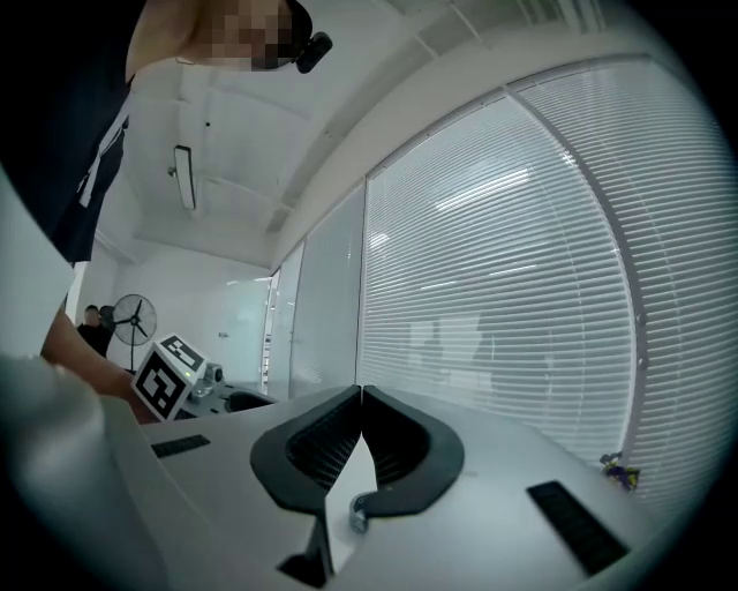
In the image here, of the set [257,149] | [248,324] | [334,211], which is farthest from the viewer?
[248,324]

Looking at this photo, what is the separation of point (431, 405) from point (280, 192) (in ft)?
9.58

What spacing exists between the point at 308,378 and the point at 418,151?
5.278 ft

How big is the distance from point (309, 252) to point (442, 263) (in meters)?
1.26

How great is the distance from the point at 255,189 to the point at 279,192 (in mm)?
374

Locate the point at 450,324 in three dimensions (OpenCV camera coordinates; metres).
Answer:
(0.264, 0.094, 0.529)

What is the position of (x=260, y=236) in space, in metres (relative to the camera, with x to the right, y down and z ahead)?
(-2.096, -1.153, 2.943)

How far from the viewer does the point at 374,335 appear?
2.547ft

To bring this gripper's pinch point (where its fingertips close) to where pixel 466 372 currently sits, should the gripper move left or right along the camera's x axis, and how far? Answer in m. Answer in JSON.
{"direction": "right", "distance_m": 0.304}

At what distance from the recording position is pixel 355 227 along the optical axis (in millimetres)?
1011

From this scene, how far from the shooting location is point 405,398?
603 millimetres

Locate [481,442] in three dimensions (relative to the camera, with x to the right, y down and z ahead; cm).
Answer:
(34.0, 44.4, 37.7)

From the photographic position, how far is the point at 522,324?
37.1 centimetres

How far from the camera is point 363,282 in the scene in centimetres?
88.2

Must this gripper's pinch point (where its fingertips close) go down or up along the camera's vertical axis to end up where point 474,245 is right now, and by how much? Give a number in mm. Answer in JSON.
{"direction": "up", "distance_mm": 215}

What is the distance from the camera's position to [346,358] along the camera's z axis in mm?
905

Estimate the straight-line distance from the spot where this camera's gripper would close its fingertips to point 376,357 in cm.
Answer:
68.0

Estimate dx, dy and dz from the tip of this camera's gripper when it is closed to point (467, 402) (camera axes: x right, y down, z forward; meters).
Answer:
(0.310, 0.273, 0.337)

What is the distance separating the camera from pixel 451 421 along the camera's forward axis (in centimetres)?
46.3

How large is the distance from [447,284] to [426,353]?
0.824ft

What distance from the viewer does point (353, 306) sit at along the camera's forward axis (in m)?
0.92

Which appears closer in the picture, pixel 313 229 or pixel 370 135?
pixel 370 135

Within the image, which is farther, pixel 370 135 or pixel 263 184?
pixel 263 184

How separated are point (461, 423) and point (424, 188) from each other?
0.90m

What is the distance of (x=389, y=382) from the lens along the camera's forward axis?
67.4 centimetres

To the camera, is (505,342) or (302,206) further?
(302,206)

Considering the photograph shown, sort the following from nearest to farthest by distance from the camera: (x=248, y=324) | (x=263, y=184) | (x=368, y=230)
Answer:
(x=368, y=230)
(x=263, y=184)
(x=248, y=324)
